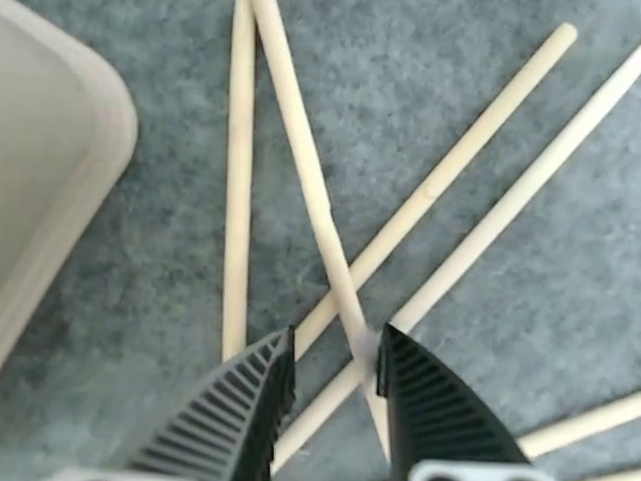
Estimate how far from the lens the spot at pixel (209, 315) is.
~11.1 centimetres
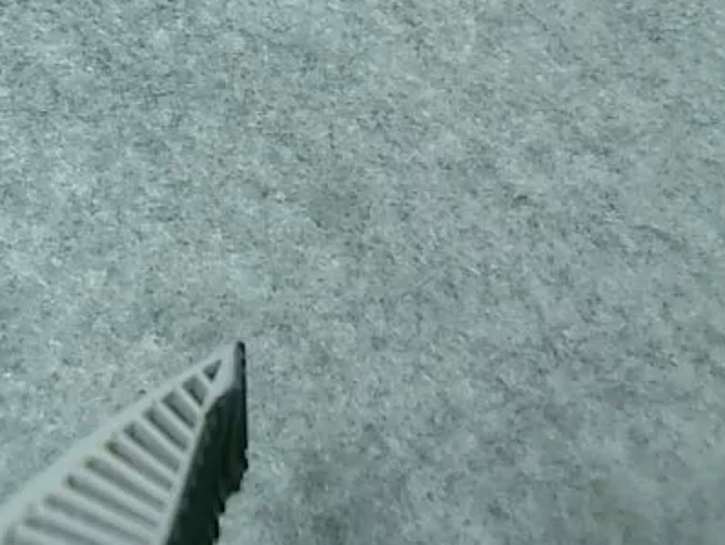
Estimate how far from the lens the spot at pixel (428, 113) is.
~18.2 centimetres
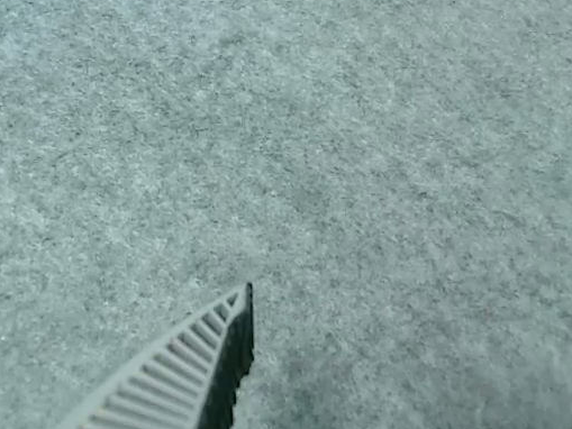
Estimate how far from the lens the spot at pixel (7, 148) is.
~15.5 centimetres
